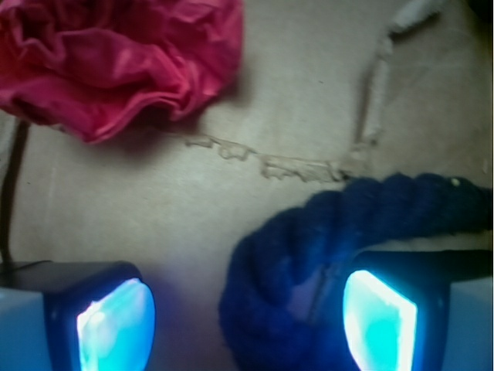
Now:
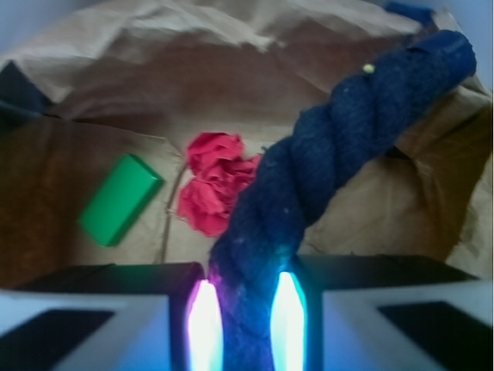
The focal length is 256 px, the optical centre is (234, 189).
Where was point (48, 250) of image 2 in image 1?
out of view
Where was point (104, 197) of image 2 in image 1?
out of view
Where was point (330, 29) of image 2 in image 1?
out of view
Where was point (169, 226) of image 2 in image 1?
[27, 141]
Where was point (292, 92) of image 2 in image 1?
out of view
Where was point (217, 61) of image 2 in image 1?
out of view
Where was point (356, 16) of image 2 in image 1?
out of view
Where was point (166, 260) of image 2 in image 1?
[18, 219]
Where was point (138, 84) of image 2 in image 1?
out of view
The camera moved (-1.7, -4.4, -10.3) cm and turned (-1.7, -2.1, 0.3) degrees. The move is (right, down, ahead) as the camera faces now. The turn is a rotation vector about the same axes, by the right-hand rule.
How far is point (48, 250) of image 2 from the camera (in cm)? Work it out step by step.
Same point in image 1: out of view, so can't triangulate
Depth ≈ 18.7 cm
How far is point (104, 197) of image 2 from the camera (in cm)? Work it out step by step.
Same point in image 1: out of view, so can't triangulate
Depth ≈ 17.2 cm
